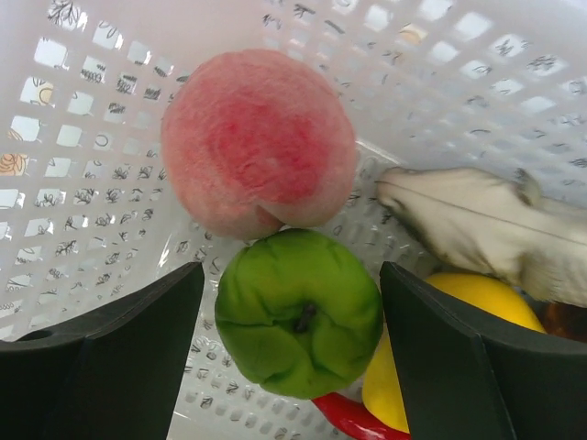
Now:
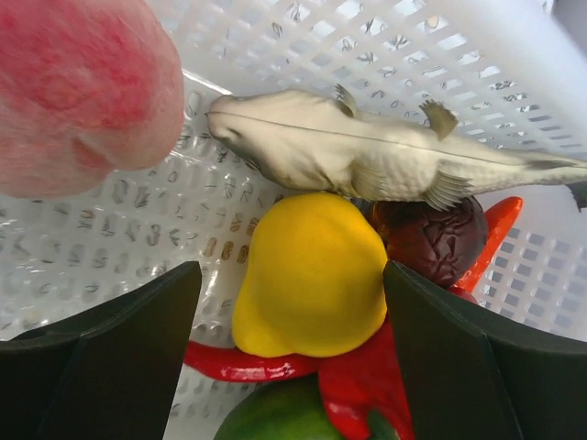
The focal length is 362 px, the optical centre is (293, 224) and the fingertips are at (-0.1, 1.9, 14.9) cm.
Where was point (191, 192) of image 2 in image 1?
[351, 246]
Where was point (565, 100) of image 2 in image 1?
out of view
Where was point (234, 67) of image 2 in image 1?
[410, 142]
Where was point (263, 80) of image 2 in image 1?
[438, 154]
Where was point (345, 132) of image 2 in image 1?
[518, 222]
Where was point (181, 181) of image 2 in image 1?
[343, 236]
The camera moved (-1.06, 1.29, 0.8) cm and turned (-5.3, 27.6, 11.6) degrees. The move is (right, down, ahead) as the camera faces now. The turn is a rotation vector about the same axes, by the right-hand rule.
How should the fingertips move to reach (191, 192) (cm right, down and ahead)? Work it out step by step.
Same point in image 1: (351, 246)
Lens distortion: small
Corrected for the turn = (351, 246) rotated by (5.3, -27.6, -11.6) degrees = (173, 218)
Disparity in y = 218 - 192 = 26 px
Pixels from centre = 218 - 224 = -6 px
Depth = (focal length × move down - pixels from centre × move ahead) / disparity = (362 × 1.29 - (-6) × 0.8) / 26 = (466.98 - (-4.8)) / 26 = 471.78 / 26 = 18.1 cm
Right of the camera = (x - centre x) × depth / focal length = (191 - 293) × 18.1 / 362 = -5.1 cm
Down from the camera = (y - centre y) × depth / focal length = (192 - 224) × 18.1 / 362 = -1.6 cm
From the fingertips = (right, down, depth) - fingertips = (-5.1, -1.6, 18.1) - (-0.1, 1.9, 14.9) = (-5.0, -3.5, 3.2) cm
Would the fingertips close on that exact spot? no
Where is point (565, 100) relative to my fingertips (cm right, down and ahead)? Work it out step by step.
Same point in image 1: out of view, so can't triangulate
Depth ≈ 13.1 cm
Right of the camera ≈ 10.0 cm
Down from the camera ≈ -4.6 cm
From the fingertips = (right, down, depth) - fingertips = (10.0, -4.6, 13.1) - (-0.1, 1.9, 14.9) = (10.1, -6.5, -1.8) cm
Would the fingertips close on that exact spot? no
